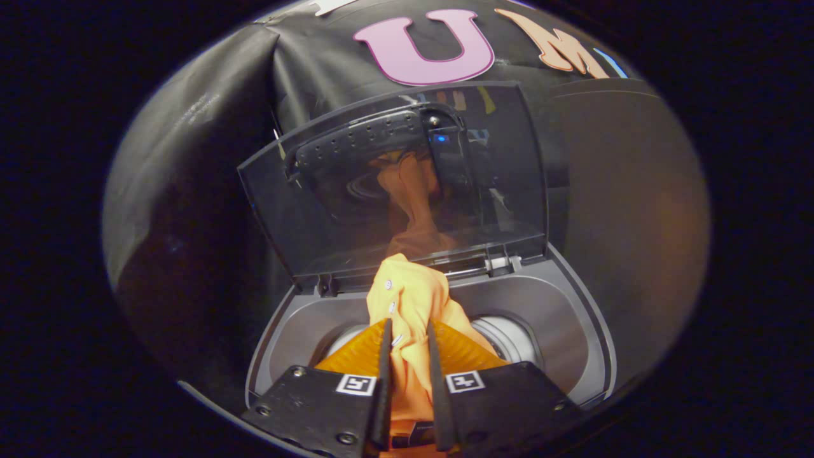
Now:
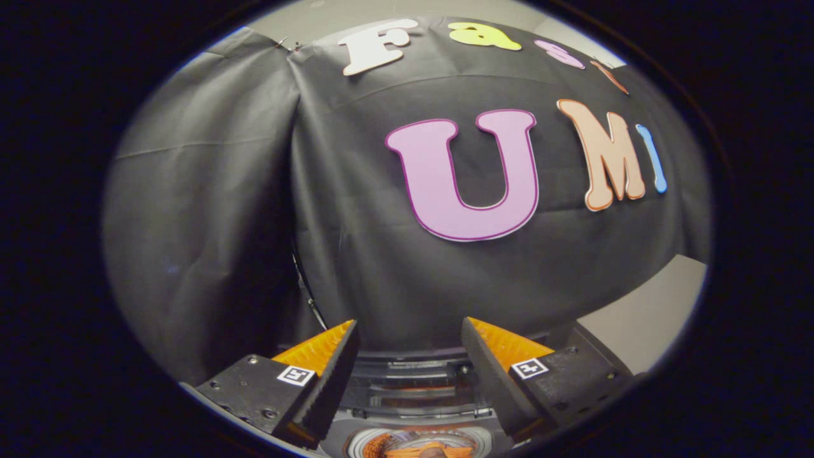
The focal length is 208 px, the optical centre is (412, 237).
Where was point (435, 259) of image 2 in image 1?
hidden
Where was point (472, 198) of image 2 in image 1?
[433, 56]
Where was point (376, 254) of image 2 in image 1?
hidden
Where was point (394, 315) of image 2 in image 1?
hidden
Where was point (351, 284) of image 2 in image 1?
hidden
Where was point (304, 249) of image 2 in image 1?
[284, 115]
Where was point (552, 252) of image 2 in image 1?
[525, 98]
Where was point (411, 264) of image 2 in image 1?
hidden
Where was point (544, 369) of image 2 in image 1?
on the gripper
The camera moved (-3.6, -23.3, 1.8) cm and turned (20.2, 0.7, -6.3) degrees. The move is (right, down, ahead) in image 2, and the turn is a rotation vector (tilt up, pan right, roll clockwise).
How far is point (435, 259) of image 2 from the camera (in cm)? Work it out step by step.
Match in image 1: hidden, so can't triangulate
Depth ≈ 44.4 cm
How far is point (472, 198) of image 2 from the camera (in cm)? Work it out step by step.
Match in image 1: (433, 56)
Lens distortion: too large to triangulate
Depth ≈ 39.9 cm
